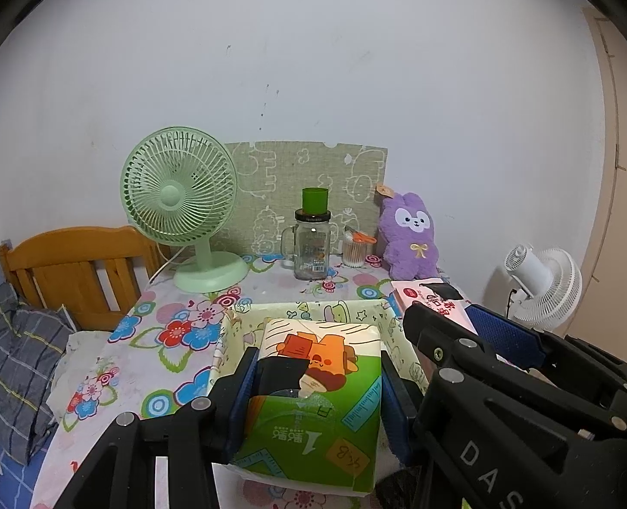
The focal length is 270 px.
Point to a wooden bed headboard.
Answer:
(75,269)

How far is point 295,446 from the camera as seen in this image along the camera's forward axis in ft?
0.24

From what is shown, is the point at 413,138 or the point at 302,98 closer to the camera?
the point at 302,98

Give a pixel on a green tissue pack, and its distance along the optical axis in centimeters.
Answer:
(312, 398), 8.3 centimeters

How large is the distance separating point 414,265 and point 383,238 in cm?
10.0

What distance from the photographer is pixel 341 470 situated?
68 millimetres

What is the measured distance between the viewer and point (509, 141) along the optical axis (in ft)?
1.95

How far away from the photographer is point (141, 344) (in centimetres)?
35.1

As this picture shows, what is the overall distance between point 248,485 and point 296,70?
28.98 inches

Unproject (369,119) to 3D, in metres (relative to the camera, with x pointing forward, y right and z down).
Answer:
(0.574, 0.134, -0.330)

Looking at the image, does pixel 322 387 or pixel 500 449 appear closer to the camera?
pixel 500 449

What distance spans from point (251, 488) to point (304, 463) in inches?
7.71

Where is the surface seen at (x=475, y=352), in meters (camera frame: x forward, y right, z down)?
(0.069, 0.052, 0.030)

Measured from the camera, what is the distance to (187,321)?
0.42m

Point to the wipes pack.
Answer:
[431, 299]

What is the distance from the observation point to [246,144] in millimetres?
579

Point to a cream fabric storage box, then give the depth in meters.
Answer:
[312,310], 0.309 meters

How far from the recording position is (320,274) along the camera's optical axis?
0.56 m

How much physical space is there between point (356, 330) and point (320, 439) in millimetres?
50

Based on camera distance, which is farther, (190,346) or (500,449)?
(190,346)

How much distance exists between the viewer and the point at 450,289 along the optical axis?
0.479 feet
